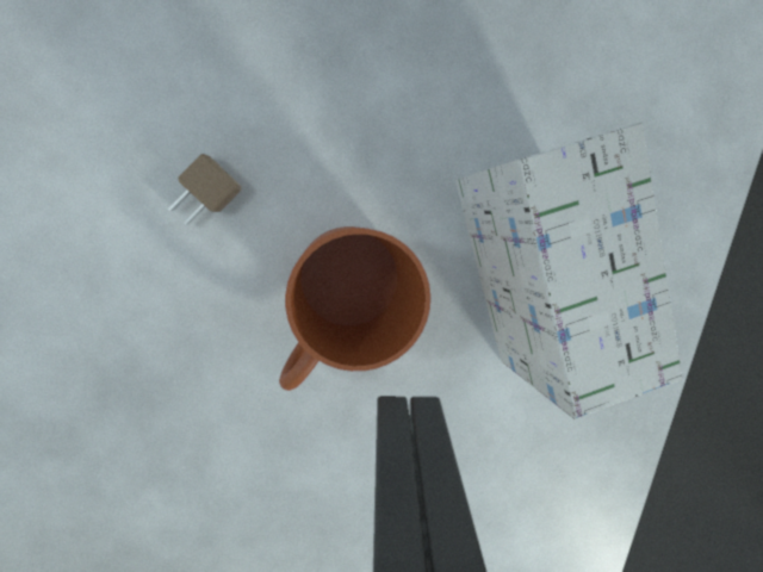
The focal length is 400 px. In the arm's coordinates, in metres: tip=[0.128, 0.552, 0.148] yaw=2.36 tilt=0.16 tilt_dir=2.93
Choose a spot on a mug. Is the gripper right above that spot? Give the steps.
Mug: pixel (353, 303)
Going straight down, the gripper lands at: (364, 313)
Offset right in the image ≈ -0.008 m
Offset up in the image ≈ 0.008 m
Image right, in the arm's axes = (cos(yaw), sin(yaw)) = (cos(2.36), sin(2.36)) = (-0.710, 0.704)
Image up, in the arm's axes = (-sin(yaw), cos(yaw)) = (-0.704, -0.710)
Move = offset right × image right + offset up × image up = -0.008 × (-0.710, 0.704) + 0.008 × (-0.704, -0.710) = (0.000, -0.011) m
Goal = tip + move = (0.128, 0.552) + (0.000, -0.011) = (0.128, 0.541) m
Length of the move = √(0.000² + (-0.011)²) = 0.011 m
Lined up (within 0.02 m)? 0.011 < 0.02, so yes
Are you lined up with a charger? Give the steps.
Charger: pixel (206, 186)
Going straight down, the gripper lands at: (364, 313)
Offset right in the image ≈ -0.104 m
Offset up in the image ≈ 0.089 m
Image right, in the arm's axes = (cos(yaw), sin(yaw)) = (cos(2.36), sin(2.36)) = (-0.710, 0.704)
Image up, in the arm's axes = (-sin(yaw), cos(yaw)) = (-0.704, -0.710)
Move = offset right × image right + offset up × image up = -0.104 × (-0.710, 0.704) + 0.089 × (-0.704, -0.710) = (0.011, -0.136) m
Goal = tip + move = (0.128, 0.552) + (0.011, -0.136) = (0.139, 0.416) m
Length of the move = √(0.011² + (-0.136)²) = 0.136 m
Lined up (within 0.02 m)? 0.136 ≥ 0.02, so no
